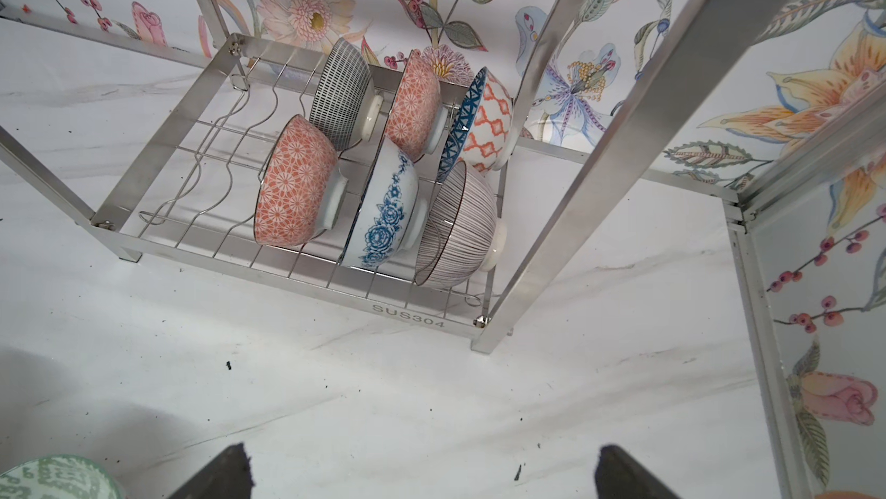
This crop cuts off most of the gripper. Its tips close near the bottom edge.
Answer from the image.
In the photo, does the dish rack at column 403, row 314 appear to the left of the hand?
yes

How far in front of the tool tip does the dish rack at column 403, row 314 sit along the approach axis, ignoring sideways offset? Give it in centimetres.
Something like 19.9 centimetres.

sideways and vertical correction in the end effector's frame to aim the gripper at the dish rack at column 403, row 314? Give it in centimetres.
Go 1.1 centimetres left and 9.2 centimetres down.

